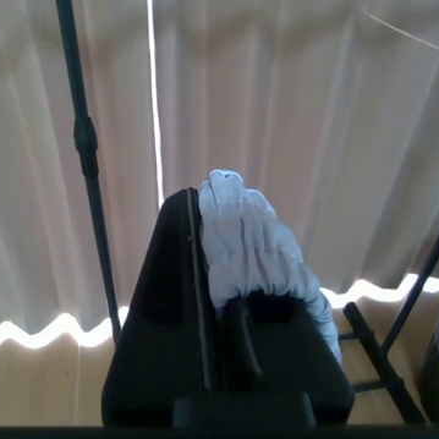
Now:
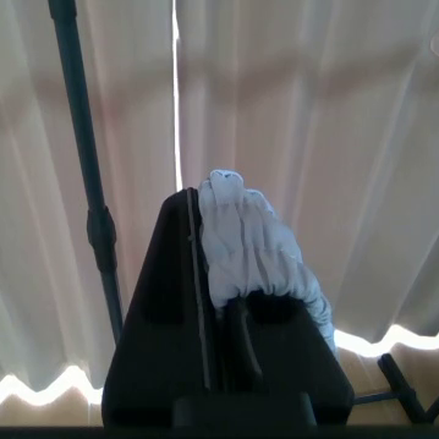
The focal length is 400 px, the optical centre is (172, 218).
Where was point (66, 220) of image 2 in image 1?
[58, 158]
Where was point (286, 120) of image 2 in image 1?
[248, 69]
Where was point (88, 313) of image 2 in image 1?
[78, 253]
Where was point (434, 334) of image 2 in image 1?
[395, 287]
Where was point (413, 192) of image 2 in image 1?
[366, 143]
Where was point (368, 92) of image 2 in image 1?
[318, 46]
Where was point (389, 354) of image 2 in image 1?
[353, 303]
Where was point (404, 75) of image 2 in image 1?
[346, 30]
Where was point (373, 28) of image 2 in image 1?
out of view
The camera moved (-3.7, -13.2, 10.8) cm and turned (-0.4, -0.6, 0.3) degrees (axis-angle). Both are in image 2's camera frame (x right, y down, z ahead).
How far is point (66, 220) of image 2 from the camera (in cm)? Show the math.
Same point in image 1: (58, 158)
Lens distortion: small
Without the rotation = (58, 158) rotated by (0.4, 0.6, -0.3) degrees = (62, 156)
Disparity in y = 156 − 220 = -64 px
Pixels from centre = 156 − 218 = -62 px
Depth = (focal length × move down − pixels from centre × move ahead) ÷ disparity = (400 × (-13.2) − (-62) × 10.8) ÷ (-64) = (-5280 − (-669.6)) ÷ (-64) = -4610.4 ÷ (-64) = 72.0 cm
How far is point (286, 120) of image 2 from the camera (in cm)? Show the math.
Same point in image 1: (248, 69)
Lens distortion: small
Without the rotation = (248, 69) rotated by (0.4, 0.6, -0.3) degrees = (252, 65)
Disparity in y = 65 − 120 = -55 px
Pixels from centre = 65 − 218 = -153 px
Depth = (focal length × move down − pixels from centre × move ahead) ÷ disparity = (400 × (-13.2) − (-153) × 10.8) ÷ (-55) = (-5280 − (-1652.4)) ÷ (-55) = -3627.6 ÷ (-55) = 66.0 cm
